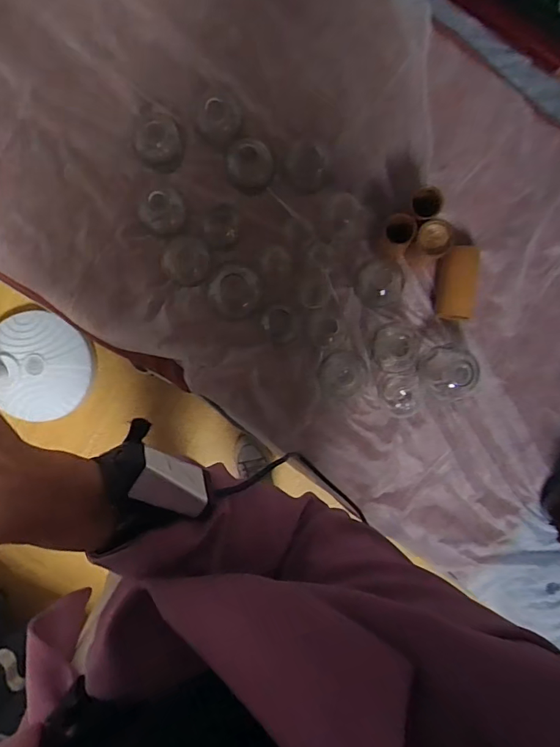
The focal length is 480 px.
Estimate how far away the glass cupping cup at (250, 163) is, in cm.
67.4
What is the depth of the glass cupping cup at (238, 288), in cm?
66.4
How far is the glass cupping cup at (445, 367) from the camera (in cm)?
70.1
